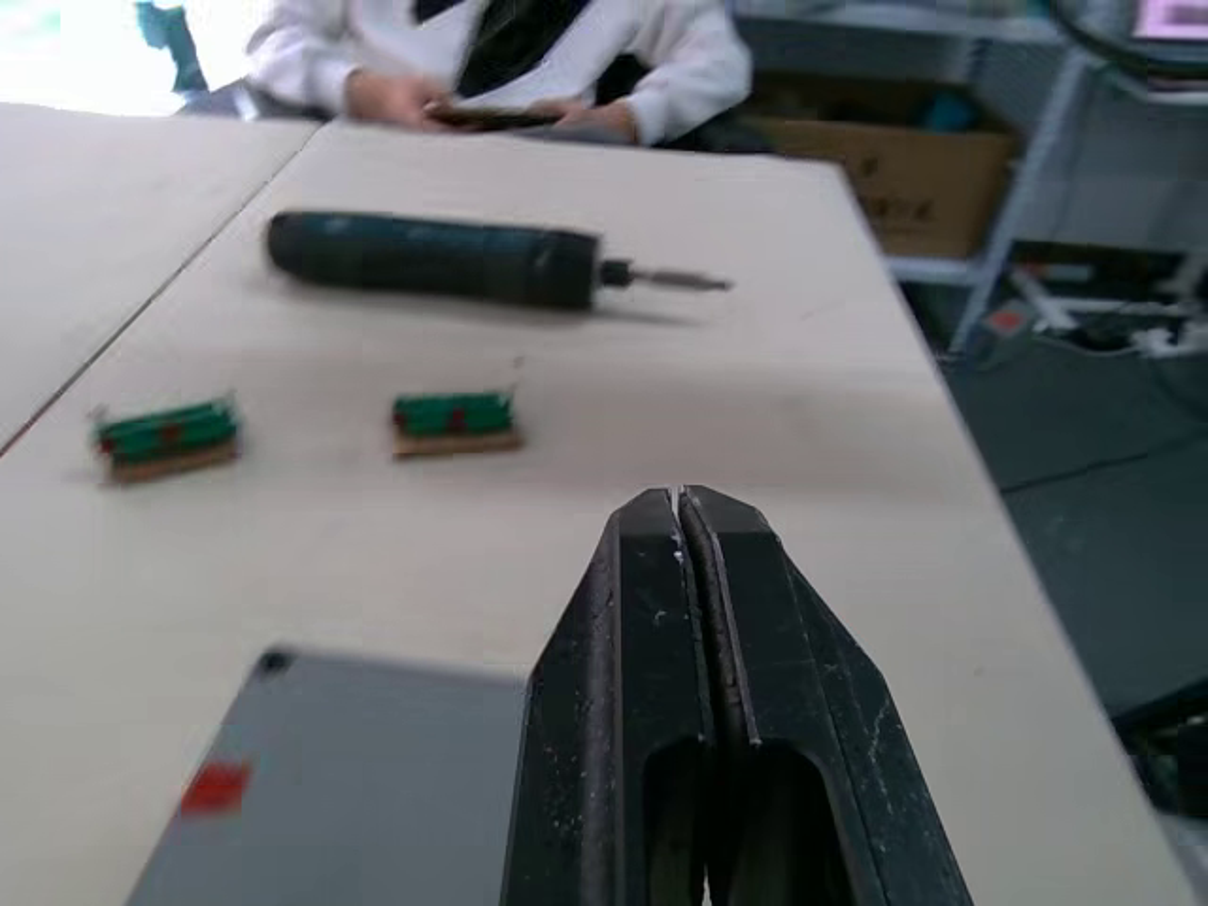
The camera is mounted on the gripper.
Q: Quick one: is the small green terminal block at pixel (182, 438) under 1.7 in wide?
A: Yes
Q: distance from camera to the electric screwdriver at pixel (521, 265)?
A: Roughly 14.6 in
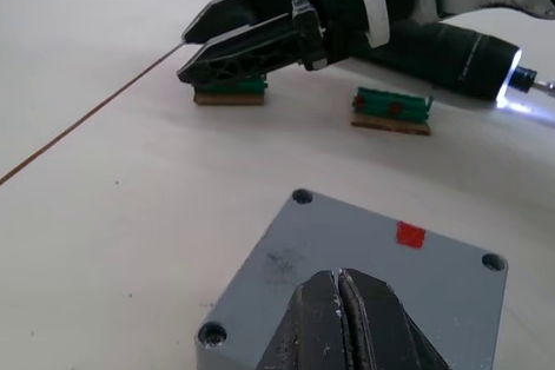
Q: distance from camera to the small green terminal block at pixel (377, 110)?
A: Roughly 11.5 in
